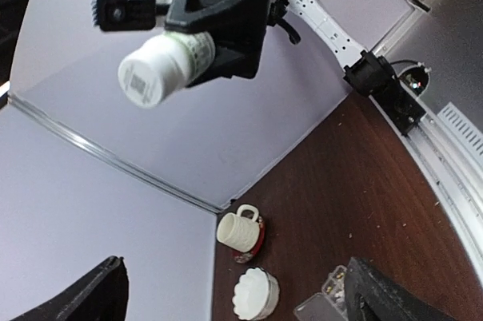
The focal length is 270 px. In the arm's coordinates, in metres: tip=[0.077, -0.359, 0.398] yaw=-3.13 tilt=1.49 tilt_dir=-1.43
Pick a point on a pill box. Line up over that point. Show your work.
Pill box: at (331, 294)
Where the gripper would land: (474, 311)
Offset right in the picture ≈ 0.024 m, after correcting for the viewing angle (in raw pixels, the point is left of the landing spot)
Offset up in the picture ≈ -0.012 m, after correcting for the viewing angle (in raw pixels, the point is above the landing spot)
Picture right, in the arm's axes = (cos(yaw), sin(yaw)) = (cos(-3.13), sin(-3.13)) = (-1.000, -0.012)
Picture up, in the arm's axes = (-sin(yaw), cos(yaw)) = (0.012, -1.000)
Move = offset right × picture right + offset up × picture up = 0.024 × (-1.000, -0.012) + (-0.012) × (0.012, -1.000) = (-0.024, 0.012) m
Goal = tip + move = (0.077, -0.359) + (-0.024, 0.012) = (0.053, -0.347) m
Length of the move = √((-0.024)² + 0.012²) = 0.027 m
Already lined up (within 0.02 m)? 0.027 ≥ 0.02, so no
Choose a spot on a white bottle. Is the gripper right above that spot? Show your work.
White bottle: at (164, 66)
Where the gripper would land: (474, 311)
Offset right in the picture ≈ 0.035 m, after correcting for the viewing angle (in raw pixels, the point is left of the landing spot)
Offset up in the picture ≈ 0.054 m
Picture right, in the arm's axes = (cos(yaw), sin(yaw)) = (cos(-3.13), sin(-3.13)) = (-1.000, -0.012)
Picture up, in the arm's axes = (-sin(yaw), cos(yaw)) = (0.012, -1.000)
Move = offset right × picture right + offset up × picture up = 0.035 × (-1.000, -0.012) + 0.054 × (0.012, -1.000) = (-0.034, -0.054) m
Goal = tip + move = (0.077, -0.359) + (-0.034, -0.054) = (0.043, -0.413) m
Length of the move = √((-0.034)² + (-0.054)²) = 0.064 m
Lined up (within 0.02 m)? 0.064 ≥ 0.02, so no
